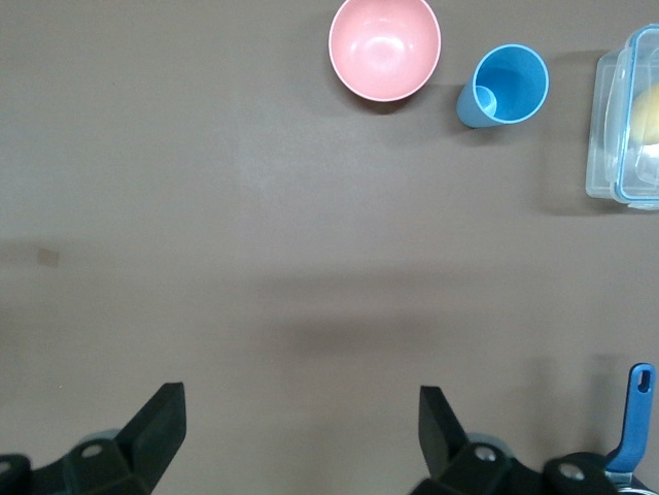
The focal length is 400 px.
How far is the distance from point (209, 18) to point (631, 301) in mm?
706

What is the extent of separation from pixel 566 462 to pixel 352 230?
0.465m

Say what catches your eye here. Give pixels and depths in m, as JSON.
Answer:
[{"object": "pink bowl", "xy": [383, 48], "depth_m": 0.515}]

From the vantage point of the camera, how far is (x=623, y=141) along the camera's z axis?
459 mm

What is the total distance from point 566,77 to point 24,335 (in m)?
0.846

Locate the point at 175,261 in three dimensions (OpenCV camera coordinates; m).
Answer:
(-0.221, 0.017, 0.562)

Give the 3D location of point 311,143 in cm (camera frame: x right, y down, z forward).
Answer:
(-2.8, -14.3, 54.2)

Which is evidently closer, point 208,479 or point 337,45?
point 337,45

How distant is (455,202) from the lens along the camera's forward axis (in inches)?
21.68

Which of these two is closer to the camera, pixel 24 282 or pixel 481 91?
pixel 481 91

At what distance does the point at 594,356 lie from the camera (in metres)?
0.577

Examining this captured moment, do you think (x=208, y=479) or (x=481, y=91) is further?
(x=208, y=479)

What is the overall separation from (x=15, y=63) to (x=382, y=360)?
646 mm

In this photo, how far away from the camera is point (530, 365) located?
57.9 cm

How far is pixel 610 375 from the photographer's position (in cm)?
58.1

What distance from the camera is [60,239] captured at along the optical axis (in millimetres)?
559

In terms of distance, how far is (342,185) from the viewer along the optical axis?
0.548 m

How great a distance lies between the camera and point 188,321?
0.573 m
